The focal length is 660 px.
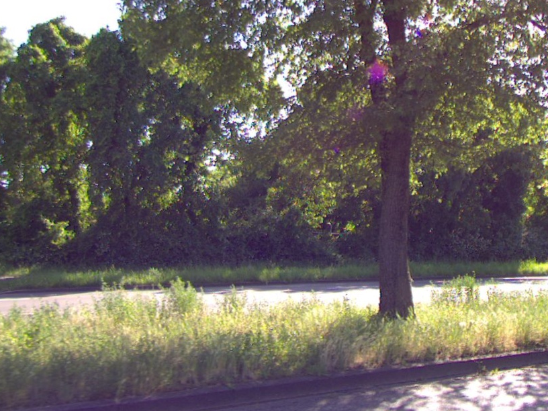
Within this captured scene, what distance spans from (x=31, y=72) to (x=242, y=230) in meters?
11.2

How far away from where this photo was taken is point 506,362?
730 centimetres

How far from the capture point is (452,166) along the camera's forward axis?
9.53 m

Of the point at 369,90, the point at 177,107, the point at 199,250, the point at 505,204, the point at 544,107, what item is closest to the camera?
the point at 544,107

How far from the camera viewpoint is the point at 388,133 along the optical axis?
27.6 ft

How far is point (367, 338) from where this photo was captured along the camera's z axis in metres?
6.71

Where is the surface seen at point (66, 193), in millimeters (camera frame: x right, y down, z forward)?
(-9211, -493, 29390)

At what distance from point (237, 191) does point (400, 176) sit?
37.1 m

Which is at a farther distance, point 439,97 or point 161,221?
point 161,221

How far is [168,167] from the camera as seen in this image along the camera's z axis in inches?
1154

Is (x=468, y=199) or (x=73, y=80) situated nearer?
(x=73, y=80)

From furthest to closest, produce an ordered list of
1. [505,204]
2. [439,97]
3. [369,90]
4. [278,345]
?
[505,204] → [369,90] → [439,97] → [278,345]

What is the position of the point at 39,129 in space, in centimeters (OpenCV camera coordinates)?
(-964, -301, 2734)

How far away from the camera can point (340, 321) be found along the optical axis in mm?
7906

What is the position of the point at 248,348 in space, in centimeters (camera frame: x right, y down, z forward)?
(-24, 130, 624)

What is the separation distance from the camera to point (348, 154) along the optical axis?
9039 mm

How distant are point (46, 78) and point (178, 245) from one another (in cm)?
862

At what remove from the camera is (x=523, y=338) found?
787cm

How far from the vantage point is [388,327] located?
284 inches

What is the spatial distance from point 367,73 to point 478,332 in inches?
132

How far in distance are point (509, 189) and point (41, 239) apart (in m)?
29.1

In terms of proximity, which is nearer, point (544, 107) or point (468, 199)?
point (544, 107)

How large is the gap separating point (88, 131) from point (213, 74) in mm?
18110
